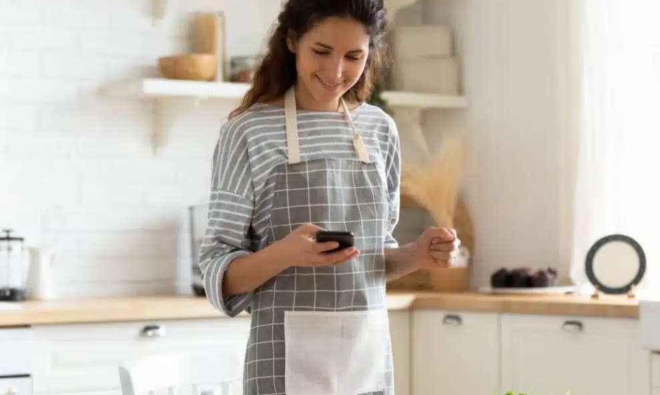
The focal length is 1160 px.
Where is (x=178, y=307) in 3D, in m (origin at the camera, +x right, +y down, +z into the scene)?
(-0.46, 0.33, 3.53)

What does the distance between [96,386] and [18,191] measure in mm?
857

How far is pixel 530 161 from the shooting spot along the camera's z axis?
436 cm

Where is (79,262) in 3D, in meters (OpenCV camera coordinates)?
(-0.86, 0.22, 4.02)

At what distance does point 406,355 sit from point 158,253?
962 mm

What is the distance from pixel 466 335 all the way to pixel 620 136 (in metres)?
0.90

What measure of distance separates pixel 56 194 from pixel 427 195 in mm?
1321

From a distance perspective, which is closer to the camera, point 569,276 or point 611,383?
point 611,383

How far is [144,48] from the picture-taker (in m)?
4.16

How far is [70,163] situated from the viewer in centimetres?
400

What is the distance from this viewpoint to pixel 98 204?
4052 millimetres

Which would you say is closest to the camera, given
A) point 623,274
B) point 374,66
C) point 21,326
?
point 374,66

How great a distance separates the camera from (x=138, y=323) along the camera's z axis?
137 inches

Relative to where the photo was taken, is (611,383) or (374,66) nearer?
(374,66)

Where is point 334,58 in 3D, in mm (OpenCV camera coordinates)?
(9, -256, 2134)

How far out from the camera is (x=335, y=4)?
2.14 metres

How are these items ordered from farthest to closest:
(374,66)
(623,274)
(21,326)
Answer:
(623,274), (21,326), (374,66)

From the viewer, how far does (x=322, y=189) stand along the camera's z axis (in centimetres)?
218

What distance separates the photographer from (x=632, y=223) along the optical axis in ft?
13.2

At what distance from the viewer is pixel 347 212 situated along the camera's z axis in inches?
86.7

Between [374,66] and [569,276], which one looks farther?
[569,276]

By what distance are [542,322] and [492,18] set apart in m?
1.40

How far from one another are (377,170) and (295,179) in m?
0.18
